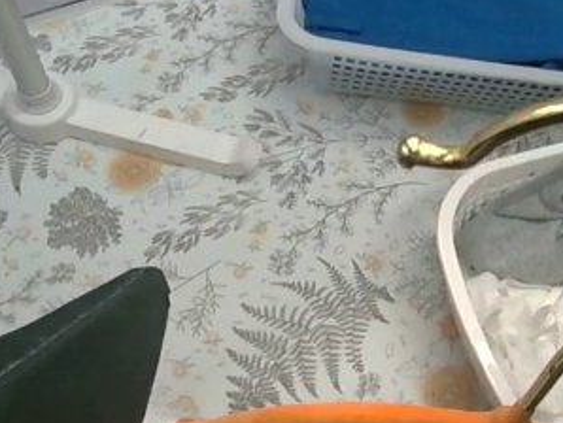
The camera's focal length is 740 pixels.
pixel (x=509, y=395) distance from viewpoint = 46.6 centimeters
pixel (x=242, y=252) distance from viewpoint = 60.4 centimeters
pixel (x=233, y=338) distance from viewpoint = 56.9 centimeters
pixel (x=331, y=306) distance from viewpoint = 58.5 centimeters
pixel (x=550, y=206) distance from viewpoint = 58.1 centimeters
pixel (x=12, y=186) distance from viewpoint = 62.4 centimeters
